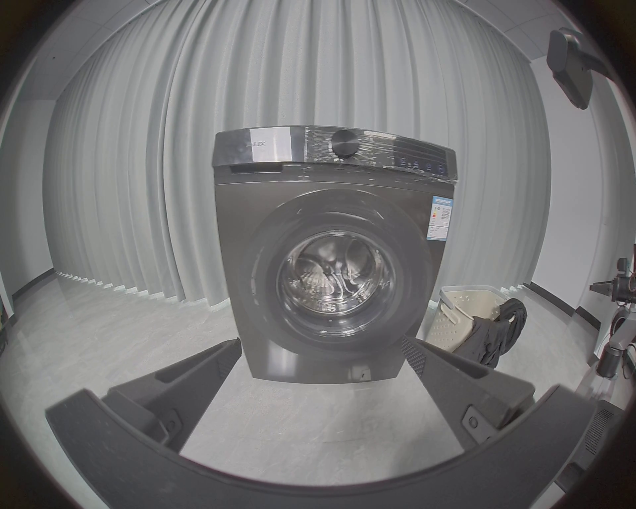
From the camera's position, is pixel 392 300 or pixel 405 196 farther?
pixel 392 300

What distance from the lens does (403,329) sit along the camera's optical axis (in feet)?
1.404

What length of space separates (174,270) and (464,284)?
2.137m

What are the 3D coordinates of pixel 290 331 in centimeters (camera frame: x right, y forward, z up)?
(-7.3, 44.7, -21.3)

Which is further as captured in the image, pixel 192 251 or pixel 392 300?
pixel 192 251

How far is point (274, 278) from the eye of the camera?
1.322 feet

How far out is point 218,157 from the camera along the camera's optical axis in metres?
0.318

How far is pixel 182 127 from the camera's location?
682mm

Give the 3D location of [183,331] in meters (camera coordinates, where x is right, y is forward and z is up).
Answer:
(-0.753, 0.770, -0.437)

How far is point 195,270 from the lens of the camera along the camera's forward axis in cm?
98.8

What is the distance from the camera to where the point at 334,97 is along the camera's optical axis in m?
0.681

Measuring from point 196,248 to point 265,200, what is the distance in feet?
2.647

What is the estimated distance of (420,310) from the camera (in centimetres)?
40.5

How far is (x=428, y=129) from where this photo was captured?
0.777 m

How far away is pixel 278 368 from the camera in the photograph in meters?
0.543

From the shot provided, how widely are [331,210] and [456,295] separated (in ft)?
2.510

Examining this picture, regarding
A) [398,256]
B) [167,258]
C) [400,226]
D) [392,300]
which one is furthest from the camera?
[167,258]

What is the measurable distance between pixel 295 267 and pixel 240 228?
15.9cm

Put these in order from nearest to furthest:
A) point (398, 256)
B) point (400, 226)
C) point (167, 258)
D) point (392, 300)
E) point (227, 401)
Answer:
1. point (400, 226)
2. point (398, 256)
3. point (392, 300)
4. point (227, 401)
5. point (167, 258)

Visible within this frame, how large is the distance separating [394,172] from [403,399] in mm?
780

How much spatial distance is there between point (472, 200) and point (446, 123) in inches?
21.30

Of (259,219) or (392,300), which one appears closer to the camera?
(259,219)

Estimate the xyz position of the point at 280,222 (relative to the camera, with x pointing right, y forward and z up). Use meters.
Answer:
(-0.075, 0.346, 0.065)
